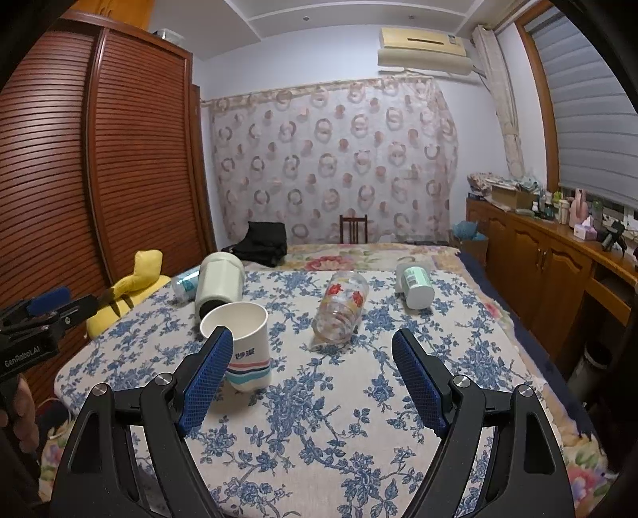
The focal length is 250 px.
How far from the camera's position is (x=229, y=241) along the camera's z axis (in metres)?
2.464

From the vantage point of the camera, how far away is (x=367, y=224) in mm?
2164

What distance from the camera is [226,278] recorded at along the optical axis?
0.372 meters

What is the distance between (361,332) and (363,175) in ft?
6.381

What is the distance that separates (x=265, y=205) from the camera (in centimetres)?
225.6

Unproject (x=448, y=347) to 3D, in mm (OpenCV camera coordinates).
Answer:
(178, 109, 273)

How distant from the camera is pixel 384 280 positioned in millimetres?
474

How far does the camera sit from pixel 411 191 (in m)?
1.978

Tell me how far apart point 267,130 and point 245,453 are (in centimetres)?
233.0

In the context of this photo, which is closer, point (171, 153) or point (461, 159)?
point (171, 153)

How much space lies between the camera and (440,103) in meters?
1.621

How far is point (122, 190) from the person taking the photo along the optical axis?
0.778 metres

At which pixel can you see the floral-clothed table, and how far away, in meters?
(319, 418), 0.204 meters

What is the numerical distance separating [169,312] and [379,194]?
1997 mm

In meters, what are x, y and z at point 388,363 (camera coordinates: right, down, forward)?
(0.090, 0.119, 0.265)

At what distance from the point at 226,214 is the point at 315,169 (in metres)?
0.998

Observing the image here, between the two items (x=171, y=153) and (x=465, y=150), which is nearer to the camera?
(x=171, y=153)

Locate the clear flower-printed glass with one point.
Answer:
[340,306]

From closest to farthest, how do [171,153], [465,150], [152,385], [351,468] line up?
1. [152,385]
2. [351,468]
3. [171,153]
4. [465,150]
